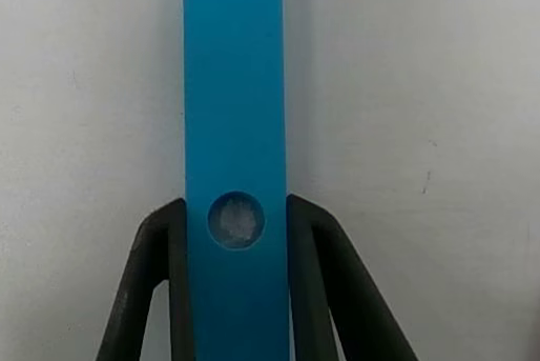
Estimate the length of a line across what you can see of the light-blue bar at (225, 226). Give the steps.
Actual size ≈ 1.7 cm
Endpoints: (187, 228), (285, 225)
Apparent size = sqrt((285 - 187)^2 + (228 - 225)^2) = 98 px
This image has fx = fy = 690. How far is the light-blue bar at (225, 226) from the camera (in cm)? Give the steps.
Distance = focal length * actual size / apparent size = 690 * 1.7 / 98 = 12.0 cm
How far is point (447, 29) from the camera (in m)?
0.125
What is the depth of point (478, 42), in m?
0.125
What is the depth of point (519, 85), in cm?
12.5
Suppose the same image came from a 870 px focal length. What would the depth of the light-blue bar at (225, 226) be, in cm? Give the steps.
Distance = focal length * actual size / apparent size = 870 * 1.7 / 98 = 15.1 cm
